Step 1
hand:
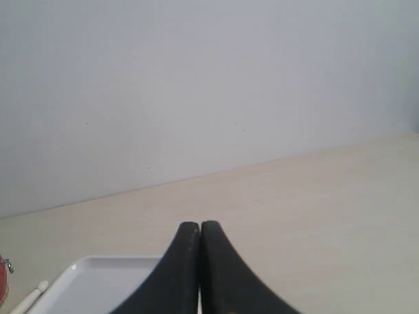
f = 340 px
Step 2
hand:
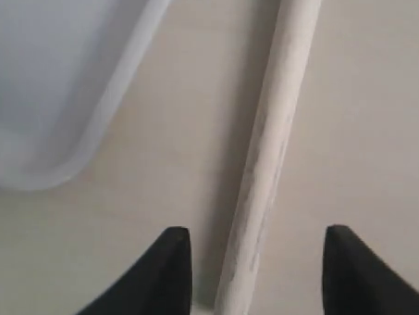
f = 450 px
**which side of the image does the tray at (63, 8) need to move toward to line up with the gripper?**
right

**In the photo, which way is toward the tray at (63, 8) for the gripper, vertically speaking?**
up

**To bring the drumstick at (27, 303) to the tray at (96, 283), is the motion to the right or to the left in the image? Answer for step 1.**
right

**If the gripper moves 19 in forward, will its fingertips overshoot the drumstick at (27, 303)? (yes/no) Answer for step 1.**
yes

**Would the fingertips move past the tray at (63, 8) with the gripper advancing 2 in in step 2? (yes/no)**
no

